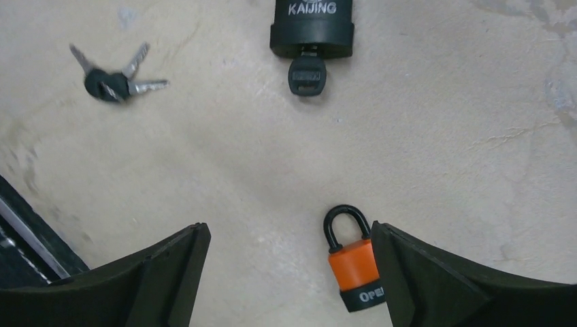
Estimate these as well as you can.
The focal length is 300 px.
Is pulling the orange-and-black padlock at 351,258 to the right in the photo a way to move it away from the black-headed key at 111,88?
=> yes
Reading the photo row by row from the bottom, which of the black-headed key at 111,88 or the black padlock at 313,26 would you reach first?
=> the black-headed key
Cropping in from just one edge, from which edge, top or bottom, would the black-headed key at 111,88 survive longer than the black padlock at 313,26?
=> top
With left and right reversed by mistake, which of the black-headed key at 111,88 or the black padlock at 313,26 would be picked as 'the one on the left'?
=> the black padlock
